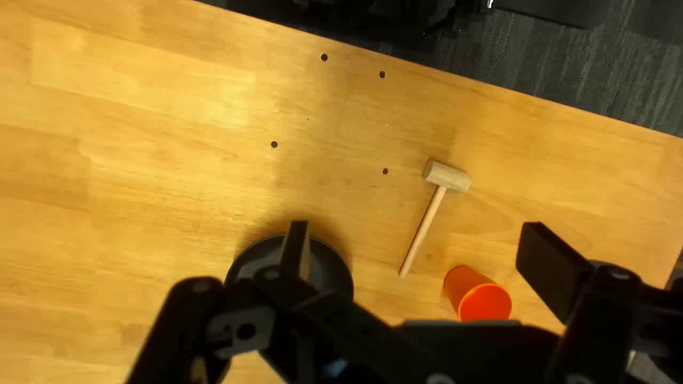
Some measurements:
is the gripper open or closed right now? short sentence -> The gripper is open.
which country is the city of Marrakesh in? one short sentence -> Marrakesh is in Morocco.
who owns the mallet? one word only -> Unknown
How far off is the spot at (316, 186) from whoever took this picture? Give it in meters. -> 0.551 m
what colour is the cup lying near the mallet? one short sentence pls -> The cup is orange.
